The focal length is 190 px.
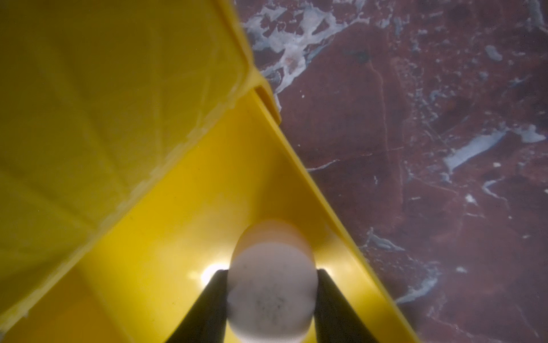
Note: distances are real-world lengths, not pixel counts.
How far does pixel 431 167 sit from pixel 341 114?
0.060 metres

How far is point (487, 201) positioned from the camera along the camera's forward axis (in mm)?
111

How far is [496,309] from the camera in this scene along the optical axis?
0.373 feet

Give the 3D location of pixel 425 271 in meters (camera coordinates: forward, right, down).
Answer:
(0.118, 0.096, 0.059)

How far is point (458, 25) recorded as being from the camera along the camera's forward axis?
108 millimetres

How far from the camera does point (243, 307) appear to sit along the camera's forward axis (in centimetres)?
8.2

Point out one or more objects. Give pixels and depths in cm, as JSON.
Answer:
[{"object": "pink earphone case", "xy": [271, 285], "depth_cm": 8.1}]

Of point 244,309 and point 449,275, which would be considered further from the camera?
point 449,275

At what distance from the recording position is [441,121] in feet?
0.369

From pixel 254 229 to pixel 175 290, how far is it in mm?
90

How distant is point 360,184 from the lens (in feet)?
0.398

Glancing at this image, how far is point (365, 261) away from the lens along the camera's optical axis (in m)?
0.123

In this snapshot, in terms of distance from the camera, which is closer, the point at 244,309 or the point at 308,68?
the point at 244,309

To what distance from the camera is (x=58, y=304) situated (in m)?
0.127

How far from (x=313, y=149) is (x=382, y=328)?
11.4 cm

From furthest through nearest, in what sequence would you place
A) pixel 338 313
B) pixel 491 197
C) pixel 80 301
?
pixel 80 301, pixel 491 197, pixel 338 313

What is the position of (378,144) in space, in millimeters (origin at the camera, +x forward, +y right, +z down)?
(118, 67, -14)

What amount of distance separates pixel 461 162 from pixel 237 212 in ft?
0.453
